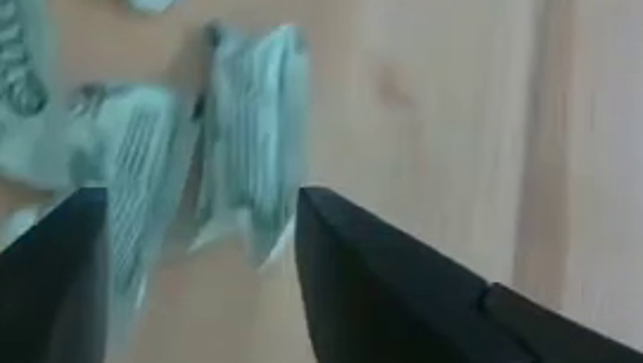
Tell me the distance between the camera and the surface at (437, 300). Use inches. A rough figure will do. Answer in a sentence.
The camera is 3 inches from the surface at (437, 300).
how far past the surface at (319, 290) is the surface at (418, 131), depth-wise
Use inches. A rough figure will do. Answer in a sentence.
Depth difference is 3 inches.
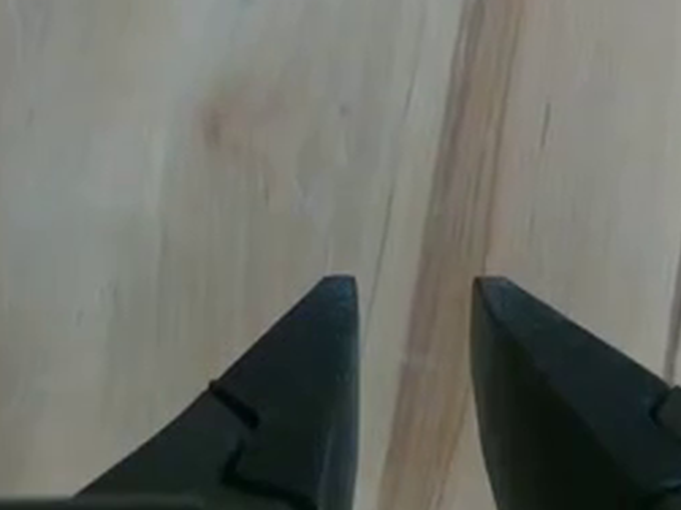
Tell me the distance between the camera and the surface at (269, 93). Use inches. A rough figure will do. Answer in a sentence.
The camera is 5 inches from the surface at (269, 93).
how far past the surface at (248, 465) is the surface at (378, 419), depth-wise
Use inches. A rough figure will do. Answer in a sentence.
Depth difference is 3 inches.
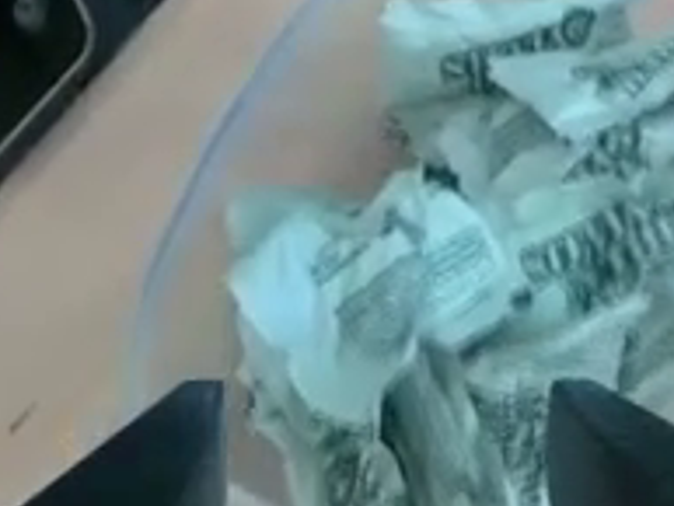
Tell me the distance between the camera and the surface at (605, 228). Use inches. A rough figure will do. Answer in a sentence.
The camera is 7 inches from the surface at (605, 228).
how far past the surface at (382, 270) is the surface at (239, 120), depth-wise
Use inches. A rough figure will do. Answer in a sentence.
Depth difference is 3 inches.
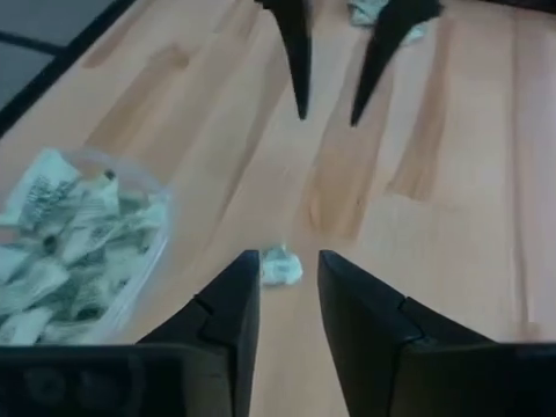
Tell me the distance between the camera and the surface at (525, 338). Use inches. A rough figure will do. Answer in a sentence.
The camera is 8 inches from the surface at (525, 338).
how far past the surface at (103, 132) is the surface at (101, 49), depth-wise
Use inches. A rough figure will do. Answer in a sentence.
Depth difference is 2 inches.
